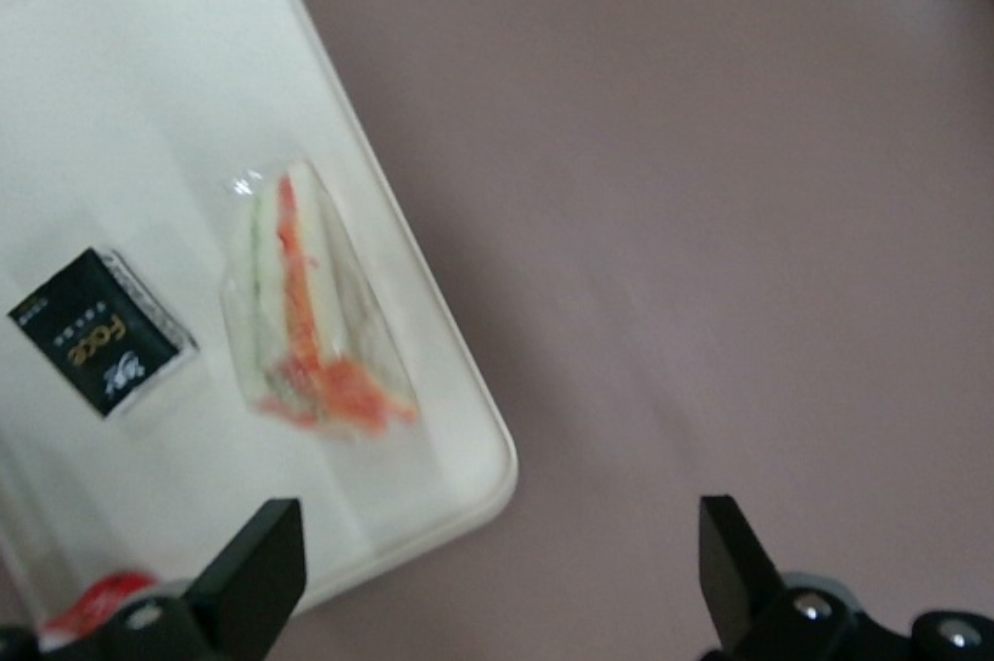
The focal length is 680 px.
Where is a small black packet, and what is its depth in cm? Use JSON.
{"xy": [93, 319], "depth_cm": 34.3}
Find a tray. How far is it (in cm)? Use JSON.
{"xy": [154, 62], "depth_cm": 37.1}
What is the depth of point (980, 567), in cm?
39.9
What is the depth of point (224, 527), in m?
0.370
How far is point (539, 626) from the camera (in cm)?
38.3
